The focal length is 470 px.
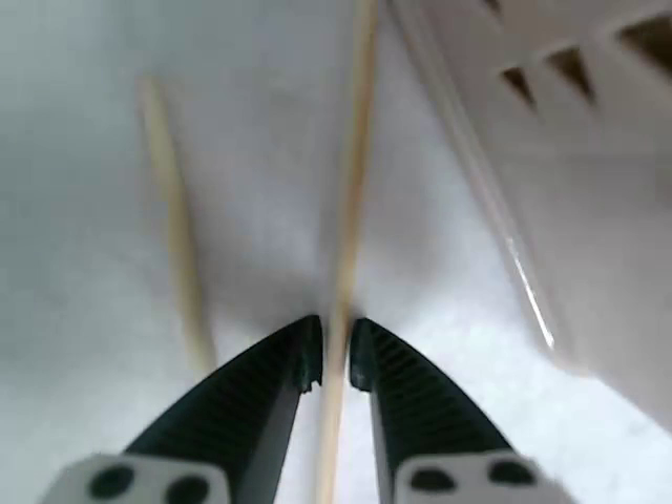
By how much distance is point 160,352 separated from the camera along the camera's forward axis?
14.9cm

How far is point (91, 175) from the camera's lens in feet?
0.440

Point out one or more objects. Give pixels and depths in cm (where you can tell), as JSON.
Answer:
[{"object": "cream basket", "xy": [566, 179]}, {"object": "single wooden chopstick", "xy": [353, 190], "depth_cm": 14.2}]

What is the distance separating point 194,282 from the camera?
144mm

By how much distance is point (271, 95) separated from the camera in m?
0.133

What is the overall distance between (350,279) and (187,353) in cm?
5.6

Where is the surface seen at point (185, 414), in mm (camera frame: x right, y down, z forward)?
(-32, 32, 95)

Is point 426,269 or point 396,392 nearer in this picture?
point 396,392

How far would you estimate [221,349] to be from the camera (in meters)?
0.151

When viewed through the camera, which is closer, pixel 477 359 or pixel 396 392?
pixel 396 392

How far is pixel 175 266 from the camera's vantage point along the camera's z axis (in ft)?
0.467

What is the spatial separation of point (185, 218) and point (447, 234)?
8.0 cm

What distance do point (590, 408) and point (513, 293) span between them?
5.3cm

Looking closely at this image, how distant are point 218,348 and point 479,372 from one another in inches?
3.40

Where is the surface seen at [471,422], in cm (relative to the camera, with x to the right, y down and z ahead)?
(2.4, 3.3, 9.2)

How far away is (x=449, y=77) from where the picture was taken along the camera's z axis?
134mm

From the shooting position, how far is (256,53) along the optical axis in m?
0.130

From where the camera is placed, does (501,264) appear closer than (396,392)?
No
